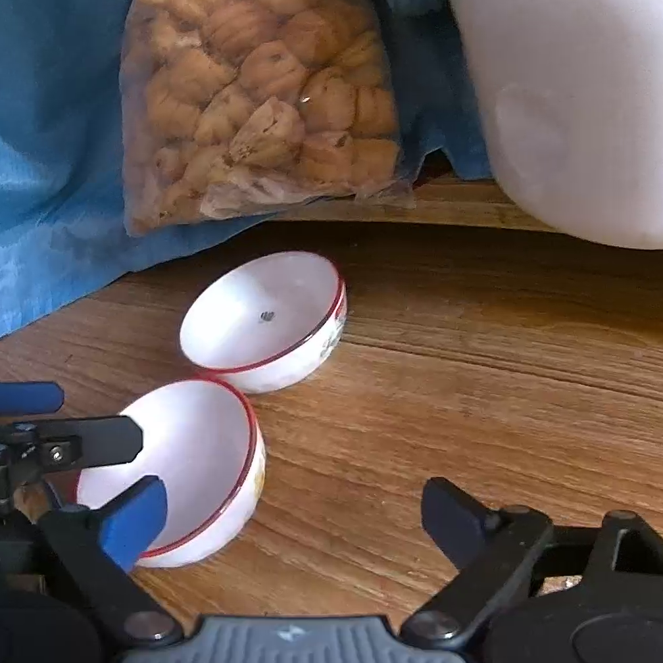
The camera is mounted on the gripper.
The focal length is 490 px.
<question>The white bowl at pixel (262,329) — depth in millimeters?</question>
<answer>277 mm</answer>
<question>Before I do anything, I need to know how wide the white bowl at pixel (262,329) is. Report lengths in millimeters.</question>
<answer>82 mm</answer>
